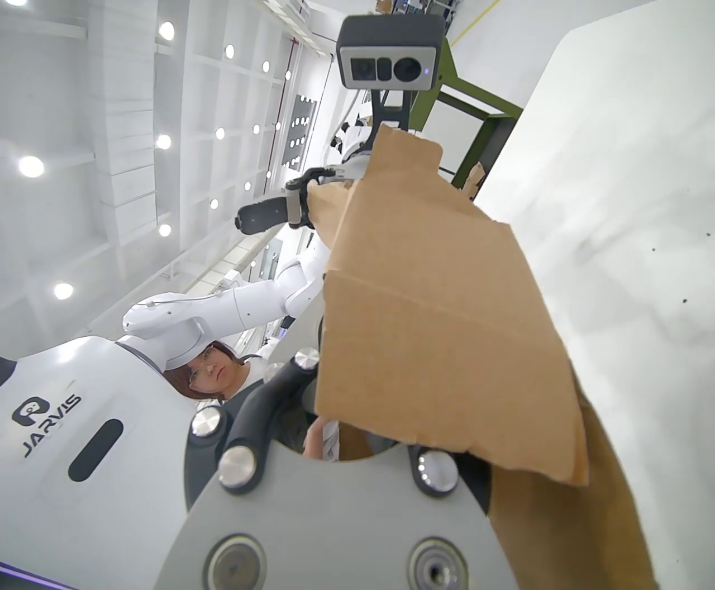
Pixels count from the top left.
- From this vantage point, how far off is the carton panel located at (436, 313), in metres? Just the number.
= 0.072
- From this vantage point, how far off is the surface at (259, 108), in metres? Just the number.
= 5.374
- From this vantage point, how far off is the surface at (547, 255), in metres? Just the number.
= 0.323
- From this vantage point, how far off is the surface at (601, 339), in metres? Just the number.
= 0.229
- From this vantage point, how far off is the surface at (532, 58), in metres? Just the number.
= 1.457
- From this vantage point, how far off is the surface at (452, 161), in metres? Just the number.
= 1.213
